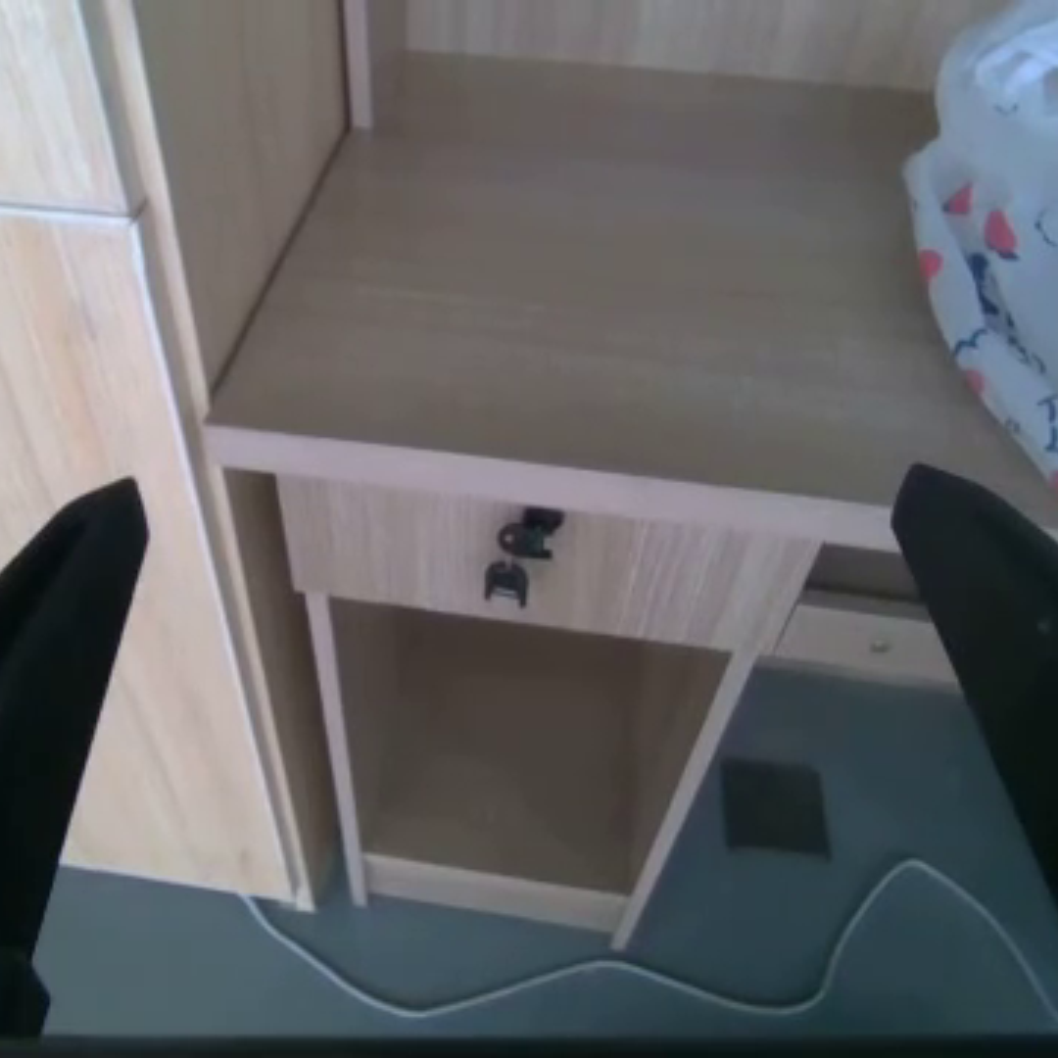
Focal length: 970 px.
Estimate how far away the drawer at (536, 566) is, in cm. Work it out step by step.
True size: about 26.1 cm
Edge pixels: (288, 536), (758, 593)
Size in the image = sqrt((758 - 288)^2 + (593 - 536)^2) = 473 px
Distance from the camera = focal length * true size / size in the image = 970 * 26.1 / 473 = 53.5 cm
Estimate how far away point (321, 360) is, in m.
0.511
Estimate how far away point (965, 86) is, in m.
0.527
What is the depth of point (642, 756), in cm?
90.5
